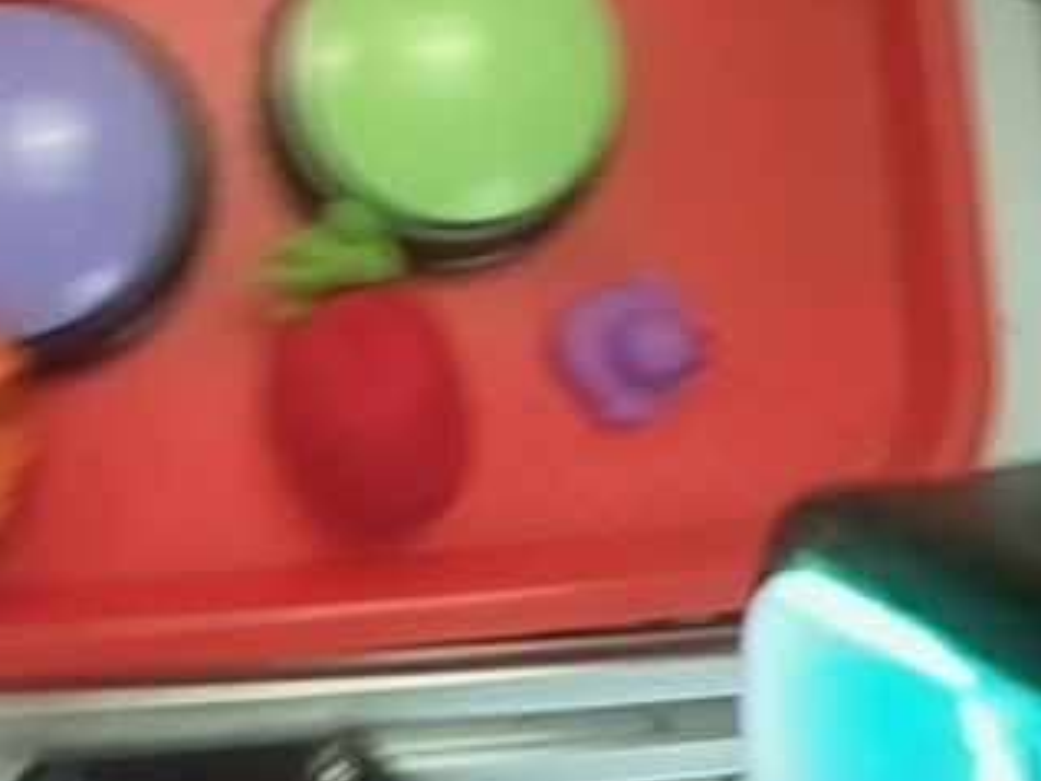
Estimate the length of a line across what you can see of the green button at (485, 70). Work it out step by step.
True size ~ 7.7 cm
Edges: (277, 70), (622, 70)
Size in pixels = 622 - 277 = 345 px
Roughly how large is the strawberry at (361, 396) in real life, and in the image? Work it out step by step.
True size ~ 6.8 cm
Edges: (306, 231), (406, 530)
Size in pixels = sqrt((406 - 306)**2 + (530 - 231)**2) = 315 px
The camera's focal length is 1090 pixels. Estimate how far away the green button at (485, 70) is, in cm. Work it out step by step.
Distance from the camera = focal length * true size / size in pixels = 1090 * 7.7 / 345 = 24.3 cm
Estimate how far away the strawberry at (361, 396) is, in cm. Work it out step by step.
Distance from the camera = focal length * true size / size in pixels = 1090 * 6.8 / 315 = 23.5 cm
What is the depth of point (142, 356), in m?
0.254
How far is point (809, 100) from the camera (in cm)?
28.2
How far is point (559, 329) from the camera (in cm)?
26.0
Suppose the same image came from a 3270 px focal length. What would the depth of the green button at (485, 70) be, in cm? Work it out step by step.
Distance from the camera = focal length * true size / size in pixels = 3270 * 7.7 / 345 = 73.0 cm
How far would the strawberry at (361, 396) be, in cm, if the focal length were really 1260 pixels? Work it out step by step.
Distance from the camera = focal length * true size / size in pixels = 1260 * 6.8 / 315 = 27.2 cm
